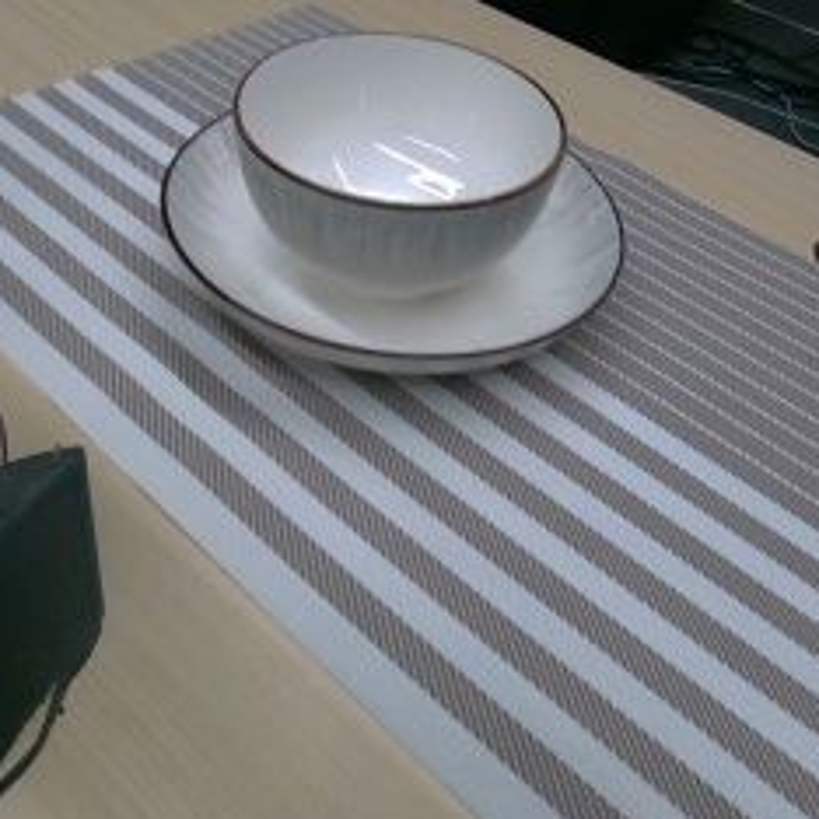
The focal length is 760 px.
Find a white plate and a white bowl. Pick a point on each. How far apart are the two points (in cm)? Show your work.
White plate: at (456, 330), depth ≈ 29.2 cm
White bowl: at (411, 99), depth ≈ 29.3 cm
Offset in the image plane ≈ 9.1 cm
Depth offset = 29.3 - 29.2 = 0.1 cm
Straight-line distance = sqrt(offset in the image plane^2 + depth offset^2) = sqrt(9.1^2 + 0.1^2) = 9.1 cm
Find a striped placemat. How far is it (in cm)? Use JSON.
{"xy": [537, 533], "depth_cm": 24.5}
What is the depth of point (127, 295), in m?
0.294
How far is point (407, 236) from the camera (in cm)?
23.4
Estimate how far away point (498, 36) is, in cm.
49.0
